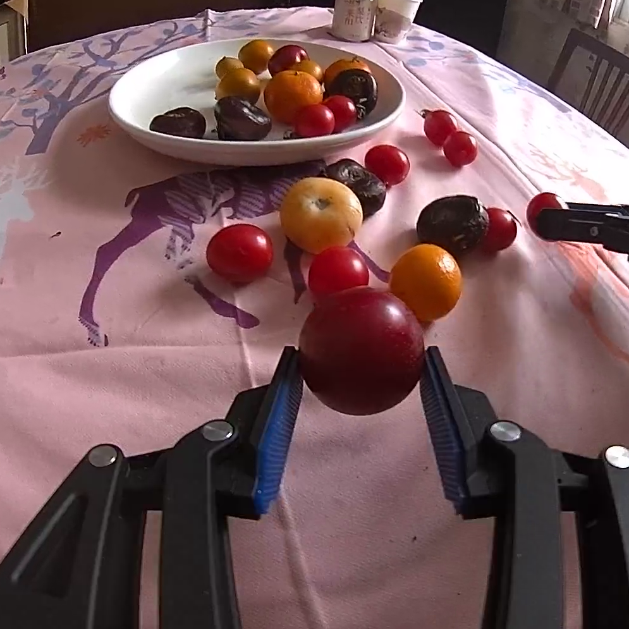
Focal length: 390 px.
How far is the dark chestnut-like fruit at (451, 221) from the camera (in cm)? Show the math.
True size ≈ 4.0 cm
Opposite edges: (423, 209), (484, 235)
Size in pixels = √((484 - 423)² + (235 - 209)²) = 66 px
Depth = focal length × true size / size in pixels = 390 × 4.0 / 66 = 23.6 cm
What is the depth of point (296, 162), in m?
0.269
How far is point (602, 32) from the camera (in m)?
1.094
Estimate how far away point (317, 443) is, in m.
0.142
